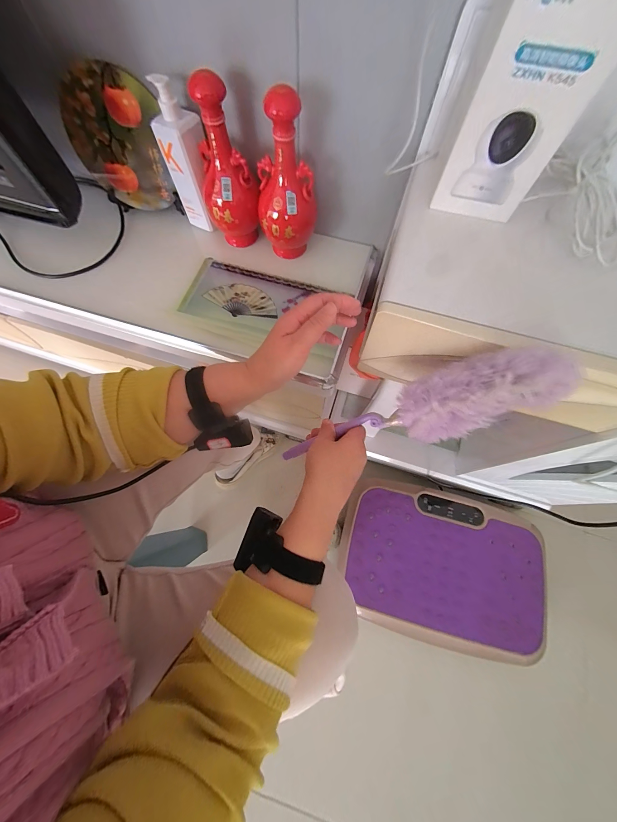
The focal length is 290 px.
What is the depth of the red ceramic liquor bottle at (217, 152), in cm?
46.6
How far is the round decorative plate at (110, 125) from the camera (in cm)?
49.8
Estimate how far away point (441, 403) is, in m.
0.32
